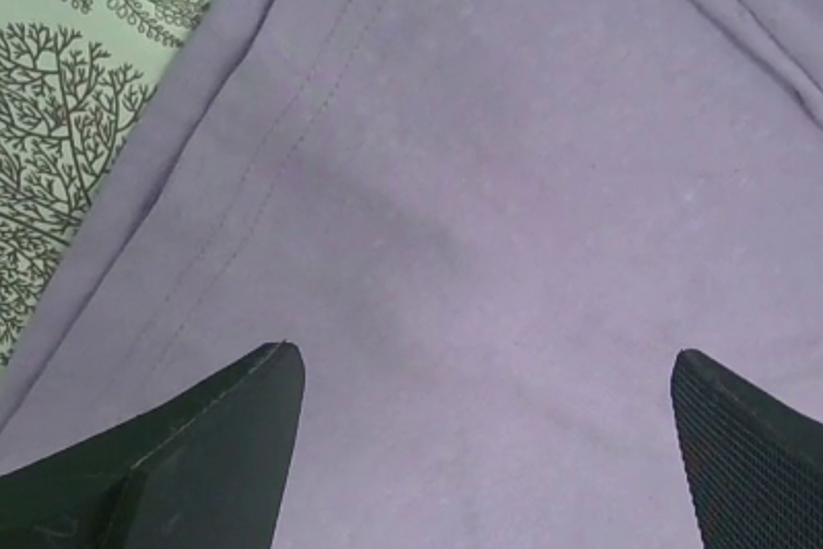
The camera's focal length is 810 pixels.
Input: What's the horizontal offset of the lavender cloth seen at x=491, y=172 from the tool tip in this view? No need to be exact. Answer in a sentence.
Output: The left/right displacement of the lavender cloth seen at x=491, y=172 relative to the tool tip is 2 millimetres right.
Input: please estimate depth for the lavender cloth seen at x=491, y=172
No need to be exact. Answer in a sentence.
Output: The camera depth at the lavender cloth seen at x=491, y=172 is 203 millimetres.
